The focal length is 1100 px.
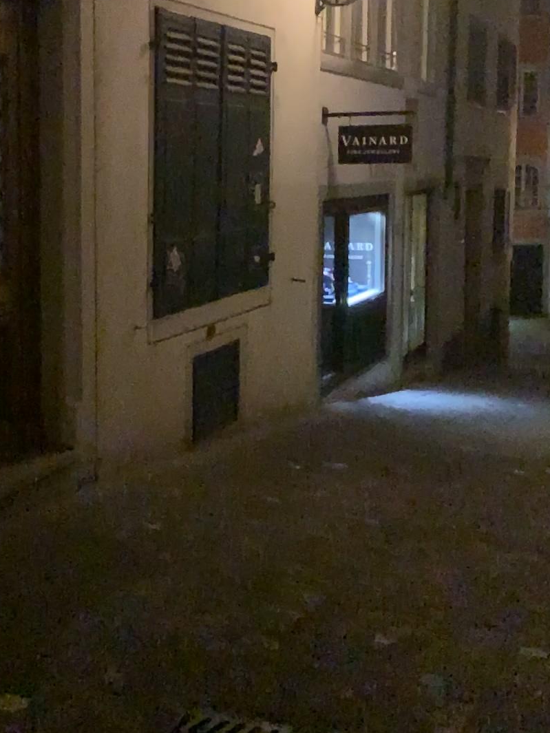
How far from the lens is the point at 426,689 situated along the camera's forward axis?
384 centimetres

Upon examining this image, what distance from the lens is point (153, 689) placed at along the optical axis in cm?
381

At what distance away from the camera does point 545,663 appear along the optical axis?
4064 millimetres

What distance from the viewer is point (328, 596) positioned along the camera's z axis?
4.69 meters

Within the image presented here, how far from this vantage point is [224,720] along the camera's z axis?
11.9ft
